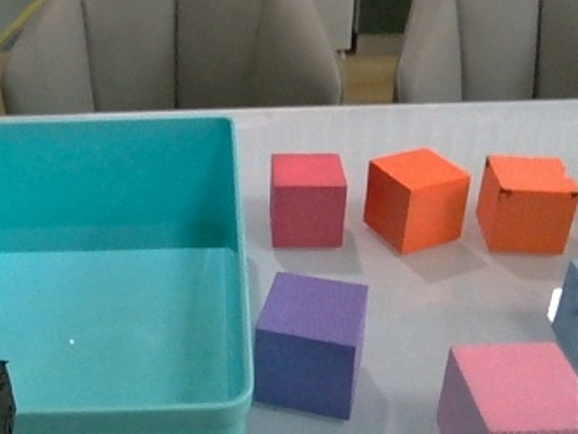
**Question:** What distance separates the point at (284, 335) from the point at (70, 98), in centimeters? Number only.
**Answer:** 68.8

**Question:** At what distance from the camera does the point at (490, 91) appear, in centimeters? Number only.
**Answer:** 109.2

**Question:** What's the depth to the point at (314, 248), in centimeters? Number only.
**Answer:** 58.6

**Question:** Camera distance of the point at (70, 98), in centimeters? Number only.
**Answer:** 96.2

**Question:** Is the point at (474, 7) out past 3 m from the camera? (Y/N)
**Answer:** N

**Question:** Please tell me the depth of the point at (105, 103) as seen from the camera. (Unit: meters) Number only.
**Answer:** 1.015

